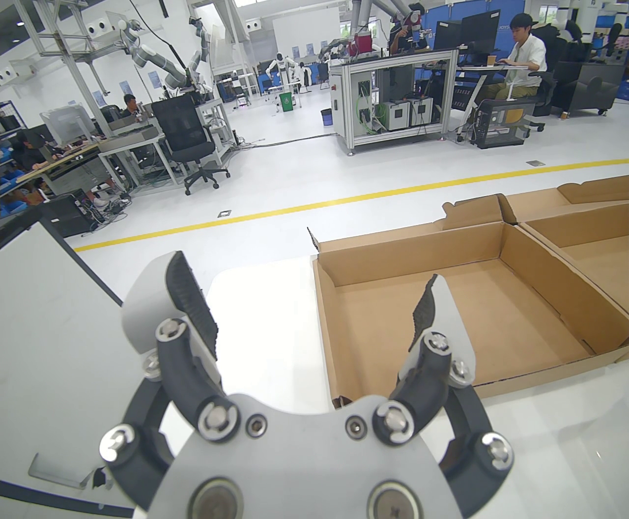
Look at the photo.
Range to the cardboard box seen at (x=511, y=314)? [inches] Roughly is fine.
Depth: 12 in.

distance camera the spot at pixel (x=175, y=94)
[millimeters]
Roughly 3277 mm.

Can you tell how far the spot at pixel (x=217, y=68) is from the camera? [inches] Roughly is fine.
Looks like 206 in.

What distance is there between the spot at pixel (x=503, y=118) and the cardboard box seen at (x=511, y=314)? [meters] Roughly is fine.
About 3.19 m, straight-line.

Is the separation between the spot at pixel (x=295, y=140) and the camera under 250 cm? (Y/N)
N.

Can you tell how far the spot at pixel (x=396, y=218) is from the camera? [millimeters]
Its depth is about 1772 mm.

